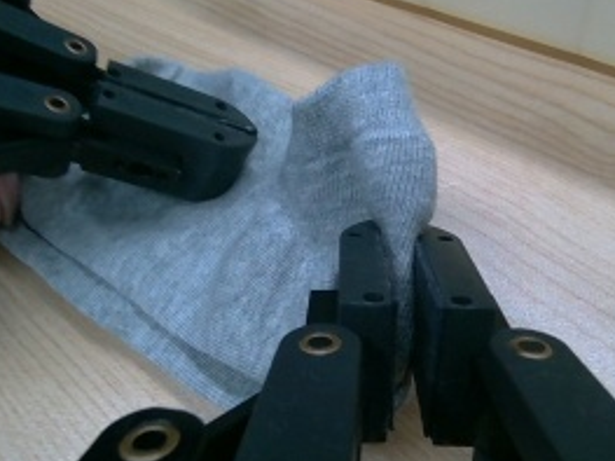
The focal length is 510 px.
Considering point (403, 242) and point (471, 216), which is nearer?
point (403, 242)

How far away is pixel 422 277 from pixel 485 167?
0.070 meters

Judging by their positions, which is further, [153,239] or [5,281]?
[5,281]

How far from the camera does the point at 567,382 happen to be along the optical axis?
0.058 meters

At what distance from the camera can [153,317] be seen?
0.389ft

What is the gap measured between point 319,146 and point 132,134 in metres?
0.051

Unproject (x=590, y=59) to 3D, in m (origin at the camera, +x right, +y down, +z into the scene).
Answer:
(0.087, -0.053, 0.150)

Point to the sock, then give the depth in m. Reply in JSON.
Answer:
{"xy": [375, 143], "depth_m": 0.091}

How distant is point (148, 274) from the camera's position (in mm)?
126

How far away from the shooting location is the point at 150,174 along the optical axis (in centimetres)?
12.5

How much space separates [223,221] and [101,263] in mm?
34

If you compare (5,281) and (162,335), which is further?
(5,281)

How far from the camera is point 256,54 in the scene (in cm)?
19.6

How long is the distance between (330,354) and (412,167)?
0.040 metres

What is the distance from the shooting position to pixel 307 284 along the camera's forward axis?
10.5 cm

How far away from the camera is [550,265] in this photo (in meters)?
0.119

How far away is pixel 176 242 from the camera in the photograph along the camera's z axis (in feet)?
0.429

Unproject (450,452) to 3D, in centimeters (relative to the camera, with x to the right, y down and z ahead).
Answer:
(3.0, 4.6, 10.2)
